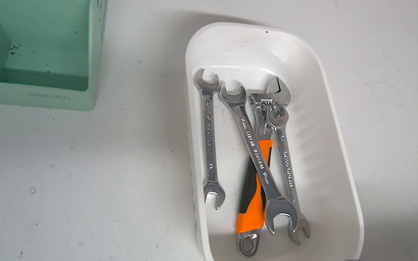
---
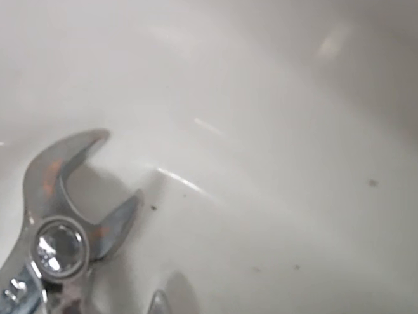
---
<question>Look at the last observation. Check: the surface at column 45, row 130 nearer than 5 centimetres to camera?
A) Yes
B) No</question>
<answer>B</answer>
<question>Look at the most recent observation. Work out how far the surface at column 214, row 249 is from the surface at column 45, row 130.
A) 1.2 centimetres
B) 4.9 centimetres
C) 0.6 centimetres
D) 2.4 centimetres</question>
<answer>B</answer>
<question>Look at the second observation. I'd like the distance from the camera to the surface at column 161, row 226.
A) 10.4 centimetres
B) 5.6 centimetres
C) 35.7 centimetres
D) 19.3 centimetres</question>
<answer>A</answer>
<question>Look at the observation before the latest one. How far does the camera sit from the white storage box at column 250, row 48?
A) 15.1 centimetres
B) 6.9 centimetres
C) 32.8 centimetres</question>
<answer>C</answer>
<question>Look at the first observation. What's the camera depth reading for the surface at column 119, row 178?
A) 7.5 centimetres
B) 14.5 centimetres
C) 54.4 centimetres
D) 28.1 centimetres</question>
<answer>D</answer>
